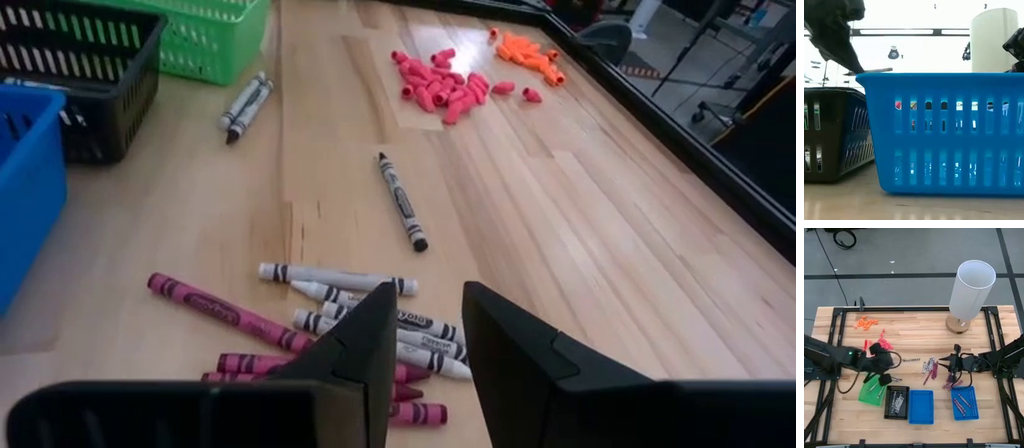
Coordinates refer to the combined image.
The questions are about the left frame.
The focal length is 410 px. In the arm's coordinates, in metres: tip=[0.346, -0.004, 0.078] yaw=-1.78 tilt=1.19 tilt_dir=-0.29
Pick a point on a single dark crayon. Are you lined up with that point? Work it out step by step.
Single dark crayon: at (403, 198)
Where the gripper would land if lowered vertically: (377, 422)
Error right in the image ≈ 0.010 m
Error up in the image ≈ 0.136 m
Image right, in the arm's axes = (cos(yaw), sin(yaw)) = (cos(-1.78), sin(-1.78)) = (-0.208, -0.978)
Image up, in the arm's axes = (-sin(yaw), cos(yaw)) = (0.978, -0.208)
Move = error right × image right + error up × image up = 0.010 × (-0.208, -0.978) + 0.136 × (0.978, -0.208) = (0.131, -0.038) m
New position = tip + move = (0.346, -0.004) + (0.131, -0.038) = (0.477, -0.042) m
Distance to move = √(0.131² + (-0.038)²) = 0.136 m
Lined up (within 0.02 m)? 0.136 ≥ 0.02, so no
